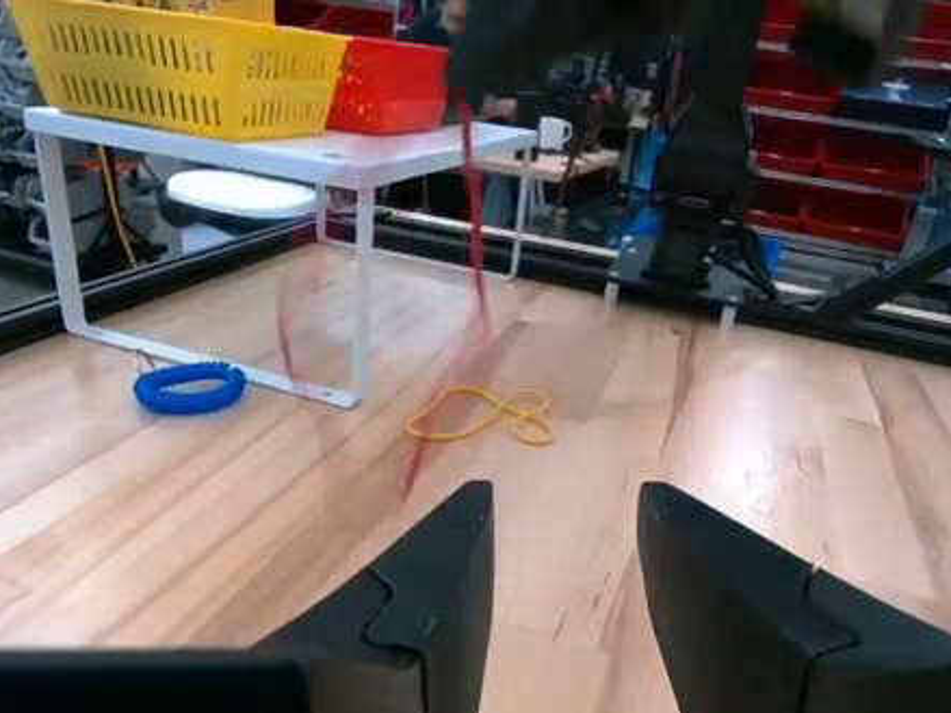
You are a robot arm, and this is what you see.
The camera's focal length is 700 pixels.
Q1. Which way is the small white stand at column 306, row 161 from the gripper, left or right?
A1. Left

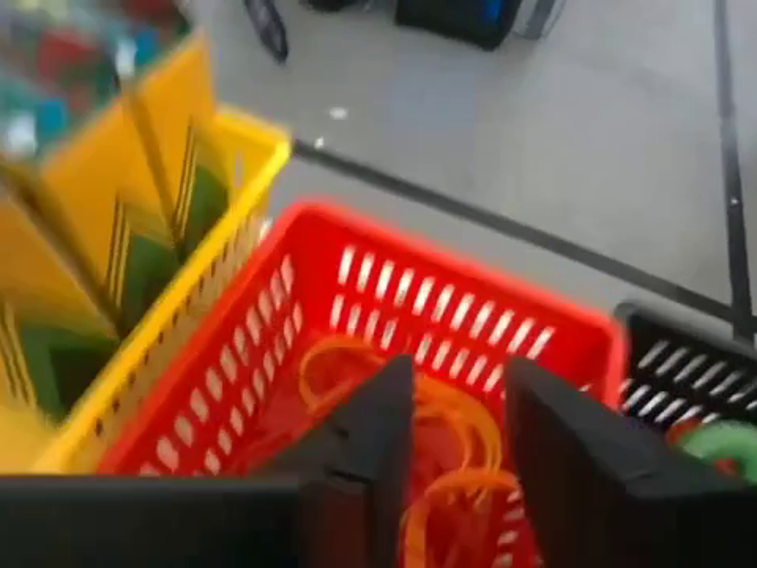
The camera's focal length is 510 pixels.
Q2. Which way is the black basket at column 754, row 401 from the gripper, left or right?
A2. Right

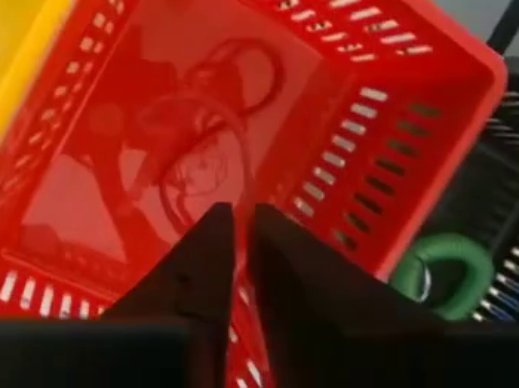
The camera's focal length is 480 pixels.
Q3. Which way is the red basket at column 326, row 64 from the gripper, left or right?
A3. Right

